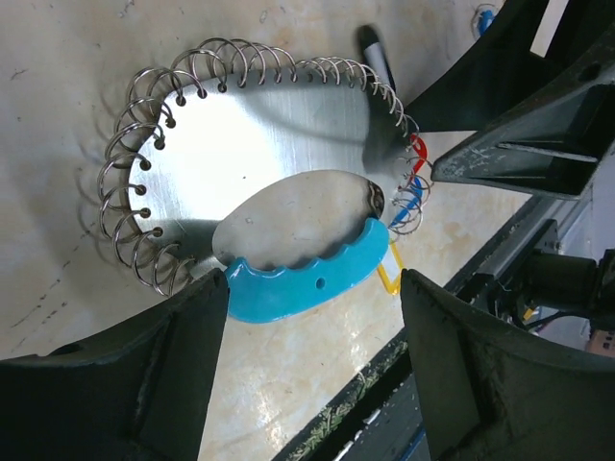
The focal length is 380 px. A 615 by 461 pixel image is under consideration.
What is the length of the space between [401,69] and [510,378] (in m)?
0.229

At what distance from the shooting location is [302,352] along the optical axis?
8.51 inches

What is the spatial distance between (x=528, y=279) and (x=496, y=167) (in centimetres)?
28.0

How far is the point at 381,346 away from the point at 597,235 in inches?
23.94

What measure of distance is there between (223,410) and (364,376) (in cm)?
13.5

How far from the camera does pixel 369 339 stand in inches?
10.19

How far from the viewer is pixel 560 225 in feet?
1.743

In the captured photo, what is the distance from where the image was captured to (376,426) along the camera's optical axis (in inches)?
10.77

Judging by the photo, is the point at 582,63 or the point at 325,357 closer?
the point at 582,63

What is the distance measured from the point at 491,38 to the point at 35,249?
24.9cm

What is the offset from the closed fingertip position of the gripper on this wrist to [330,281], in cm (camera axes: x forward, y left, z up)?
(6.1, -0.9, -0.9)

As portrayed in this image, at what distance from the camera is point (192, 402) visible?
106 mm

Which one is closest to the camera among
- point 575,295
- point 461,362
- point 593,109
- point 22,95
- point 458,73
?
point 461,362

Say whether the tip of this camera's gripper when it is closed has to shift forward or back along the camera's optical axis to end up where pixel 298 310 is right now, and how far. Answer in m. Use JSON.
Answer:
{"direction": "forward", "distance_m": 0.048}

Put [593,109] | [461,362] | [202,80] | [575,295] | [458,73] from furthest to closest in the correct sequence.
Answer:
[575,295] > [458,73] > [593,109] > [202,80] > [461,362]

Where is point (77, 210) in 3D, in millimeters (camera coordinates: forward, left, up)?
(133, 84, 7)

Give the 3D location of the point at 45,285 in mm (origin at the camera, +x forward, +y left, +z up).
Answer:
(129, 93, -19)

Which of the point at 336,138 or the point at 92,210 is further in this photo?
the point at 336,138

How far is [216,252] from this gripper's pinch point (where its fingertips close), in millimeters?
51

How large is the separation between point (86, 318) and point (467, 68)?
0.237m

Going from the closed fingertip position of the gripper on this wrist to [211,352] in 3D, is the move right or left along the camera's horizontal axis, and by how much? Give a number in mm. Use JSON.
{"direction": "left", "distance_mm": 35}

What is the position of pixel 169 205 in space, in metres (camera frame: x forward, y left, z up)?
(0.152, 0.058, 0.011)

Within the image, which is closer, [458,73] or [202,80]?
[202,80]

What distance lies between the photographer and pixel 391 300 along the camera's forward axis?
0.891 ft

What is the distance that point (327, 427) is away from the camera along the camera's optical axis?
259mm

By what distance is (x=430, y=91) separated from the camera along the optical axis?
0.772 feet

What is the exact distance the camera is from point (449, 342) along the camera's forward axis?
9.5cm
